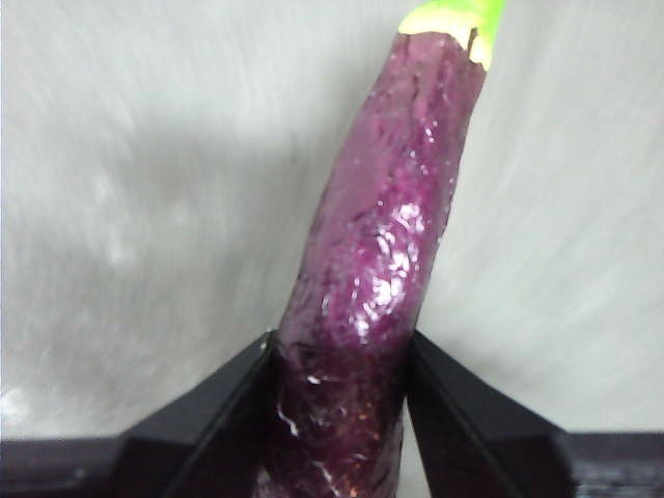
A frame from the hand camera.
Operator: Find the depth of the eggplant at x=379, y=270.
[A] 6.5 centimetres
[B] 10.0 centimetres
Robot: [B] 10.0 centimetres
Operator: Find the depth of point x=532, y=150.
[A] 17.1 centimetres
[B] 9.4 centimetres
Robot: [A] 17.1 centimetres
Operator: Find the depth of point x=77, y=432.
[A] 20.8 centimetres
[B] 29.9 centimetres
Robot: [A] 20.8 centimetres
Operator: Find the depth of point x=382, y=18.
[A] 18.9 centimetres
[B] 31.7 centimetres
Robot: [A] 18.9 centimetres
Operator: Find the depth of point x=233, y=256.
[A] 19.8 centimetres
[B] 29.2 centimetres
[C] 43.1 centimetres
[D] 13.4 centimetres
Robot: [A] 19.8 centimetres
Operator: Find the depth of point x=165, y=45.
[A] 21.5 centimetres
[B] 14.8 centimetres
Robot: [A] 21.5 centimetres
